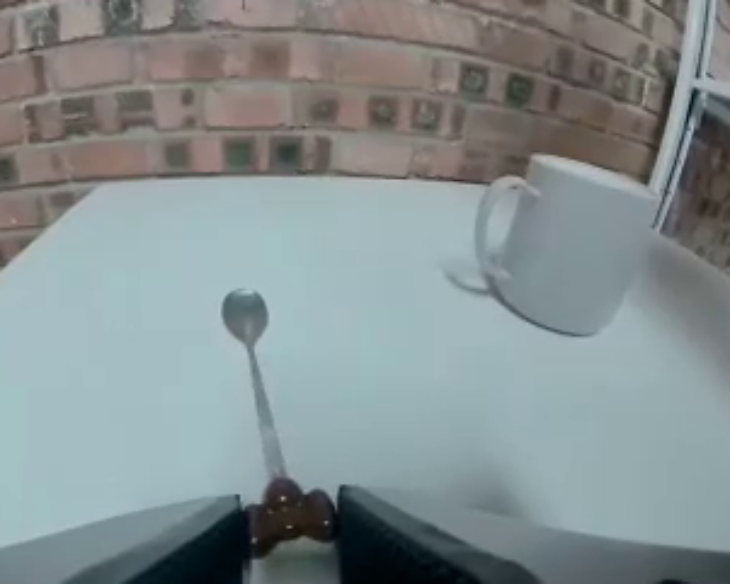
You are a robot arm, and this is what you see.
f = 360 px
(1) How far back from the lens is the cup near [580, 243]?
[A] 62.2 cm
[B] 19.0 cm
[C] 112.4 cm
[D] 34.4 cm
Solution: [B]
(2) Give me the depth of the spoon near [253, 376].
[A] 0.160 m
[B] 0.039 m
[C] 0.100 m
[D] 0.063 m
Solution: [A]
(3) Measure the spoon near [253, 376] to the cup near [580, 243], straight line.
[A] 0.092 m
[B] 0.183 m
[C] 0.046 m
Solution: [B]
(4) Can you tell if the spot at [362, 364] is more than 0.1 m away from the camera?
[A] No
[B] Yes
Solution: [B]
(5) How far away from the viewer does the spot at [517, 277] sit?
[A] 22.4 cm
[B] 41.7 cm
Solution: [A]
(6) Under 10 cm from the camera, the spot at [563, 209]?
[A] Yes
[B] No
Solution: [B]
